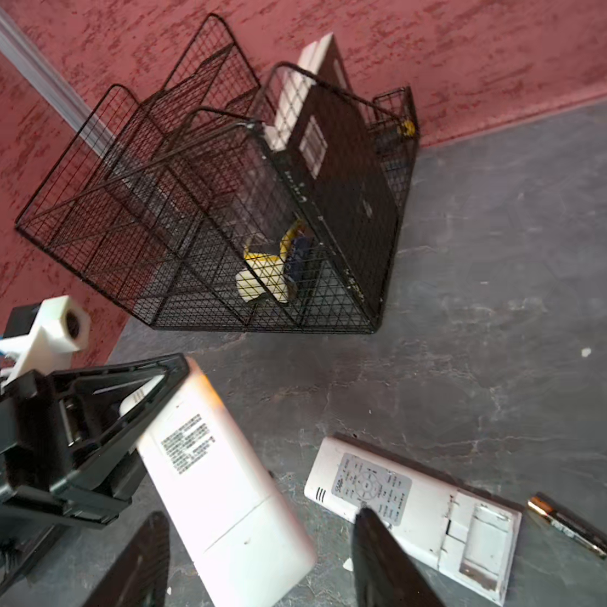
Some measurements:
fingertip proximity the white remote control or the batteries	the white remote control
